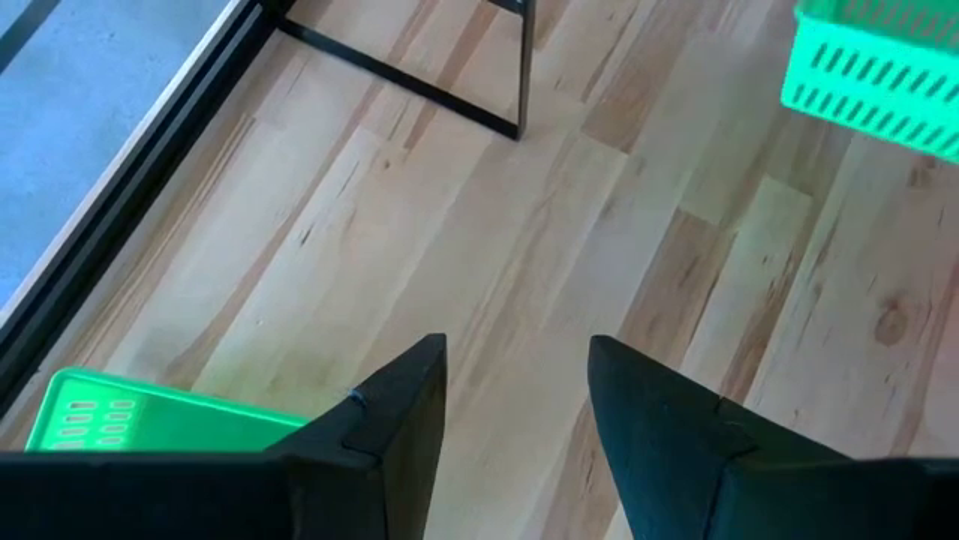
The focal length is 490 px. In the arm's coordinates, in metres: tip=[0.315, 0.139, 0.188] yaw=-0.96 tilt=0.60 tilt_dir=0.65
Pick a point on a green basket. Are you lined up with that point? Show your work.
Green basket: pixel (105, 413)
Going straight down, the gripper lands at: (508, 383)
Gap right in the picture ≈ -0.236 m
Gap up in the picture ≈ -0.018 m
Picture right, in the arm's axes = (cos(yaw), sin(yaw)) = (cos(-0.96), sin(-0.96)) = (0.574, -0.819)
Picture up, in the arm's axes = (-sin(yaw), cos(yaw)) = (0.819, 0.574)
Move = gap right · picture right + gap up · picture up = -0.236 · (0.574, -0.819) + (-0.018) · (0.819, 0.574) = (-0.150, 0.183) m
Goal = tip + move = (0.315, 0.139) + (-0.150, 0.183) = (0.165, 0.322) m
Distance to move = √((-0.150)² + 0.183²) = 0.237 m
Lined up (within 0.02 m)? 0.237 ≥ 0.02, so no
